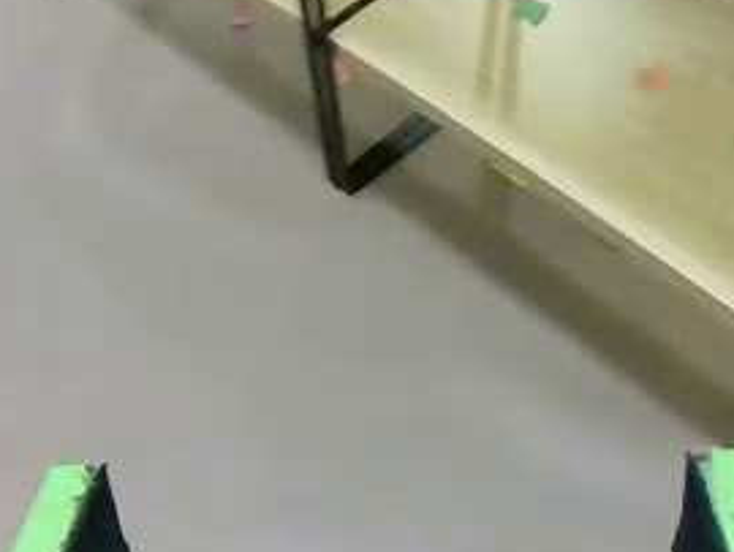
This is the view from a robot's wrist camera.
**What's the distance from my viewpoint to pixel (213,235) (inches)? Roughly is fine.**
The range from the camera to pixel (213,235) is 29 in.

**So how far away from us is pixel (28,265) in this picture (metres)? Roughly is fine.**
Pixel (28,265) sits 0.73 m from the camera.

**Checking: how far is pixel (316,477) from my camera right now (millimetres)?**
Seen from the camera, pixel (316,477) lies at a depth of 619 mm.

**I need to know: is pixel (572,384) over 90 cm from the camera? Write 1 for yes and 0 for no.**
0

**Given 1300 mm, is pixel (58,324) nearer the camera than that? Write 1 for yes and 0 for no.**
1

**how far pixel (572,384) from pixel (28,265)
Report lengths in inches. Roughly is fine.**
As the crow flies, pixel (572,384) to pixel (28,265) is 16 in.

